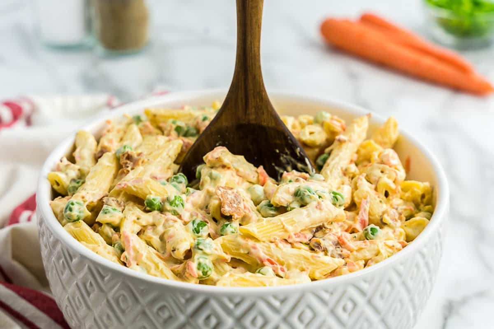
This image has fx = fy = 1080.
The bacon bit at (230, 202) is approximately 1.3 cm in width.
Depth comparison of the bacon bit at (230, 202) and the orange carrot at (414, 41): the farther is the orange carrot.
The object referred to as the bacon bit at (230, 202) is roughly 2.1 cm long.
